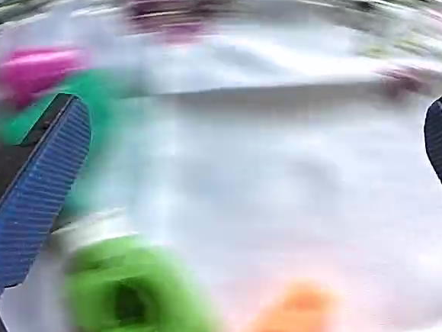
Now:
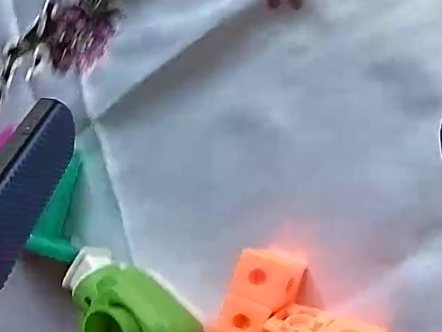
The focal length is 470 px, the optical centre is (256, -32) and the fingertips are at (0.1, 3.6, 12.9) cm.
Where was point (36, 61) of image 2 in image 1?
[107, 3]
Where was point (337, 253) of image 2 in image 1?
[365, 307]
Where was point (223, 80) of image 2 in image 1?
[304, 127]
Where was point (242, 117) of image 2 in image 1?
[314, 166]
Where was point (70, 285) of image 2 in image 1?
[72, 237]
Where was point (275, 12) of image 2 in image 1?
[375, 97]
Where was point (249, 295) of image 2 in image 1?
[291, 318]
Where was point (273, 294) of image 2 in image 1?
[314, 323]
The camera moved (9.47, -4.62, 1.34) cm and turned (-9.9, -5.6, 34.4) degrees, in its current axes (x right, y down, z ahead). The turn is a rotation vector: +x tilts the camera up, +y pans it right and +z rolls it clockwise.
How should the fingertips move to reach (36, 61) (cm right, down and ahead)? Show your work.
Same point in image 1: (107, 3)
Lens distortion: too large to triangulate
Depth ≈ 29.0 cm
Right of the camera ≈ -15.0 cm
Down from the camera ≈ 6.3 cm
From the fingertips = (right, down, depth) - fingertips = (-15.0, 6.3, 29.0) - (0.1, 3.6, 12.9) = (-15.1, 2.7, 16.1) cm
Would the fingertips close on that exact spot? no
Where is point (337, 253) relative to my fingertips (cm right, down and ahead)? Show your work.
Same point in image 1: (365, 307)
Lens distortion: too large to triangulate
Depth ≈ 15.3 cm
Right of the camera ≈ 3.1 cm
Down from the camera ≈ 10.8 cm
From the fingertips = (right, down, depth) - fingertips = (3.1, 10.8, 15.3) - (0.1, 3.6, 12.9) = (3.0, 7.2, 2.4) cm
Would the fingertips close on that exact spot? no
